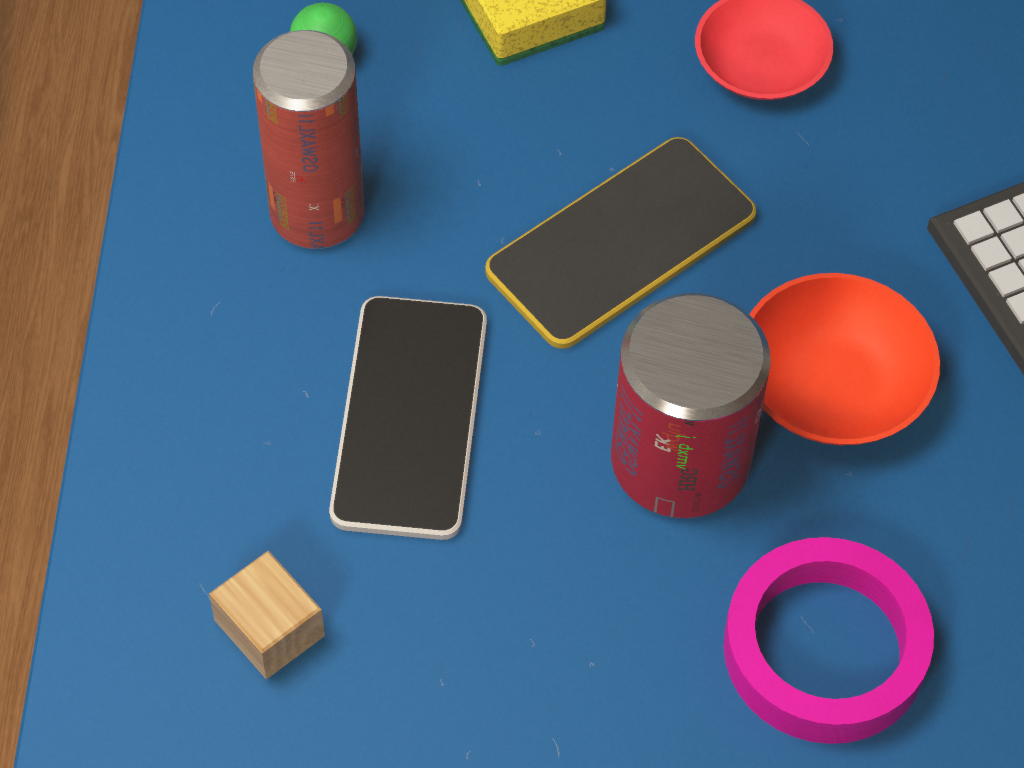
Along the viewing direction, how far away is the can at (x=310, y=138)? Report lengths in feet. I'd say 4.2 feet.
At what distance from the camera does pixel (x=870, y=675) appear? Report lengths in feet. Pixel (x=870, y=675) sits about 4.1 feet away.
Estimate the distance from the camera to the phone at (x=409, y=418). Report lengths in feet. It's 4.3 feet away.
What depth would a depth sensor at the camera report for the bowl at (x=764, y=47)? Report lengths in feet. Estimated at 4.8 feet.
Would you say pixel (x=1007, y=1) sits under 7 feet away from the camera? Return a boolean. True
Depth reading at pixel (x=461, y=473)? Report lengths in feet. The camera is 4.3 feet from pixel (x=461, y=473).
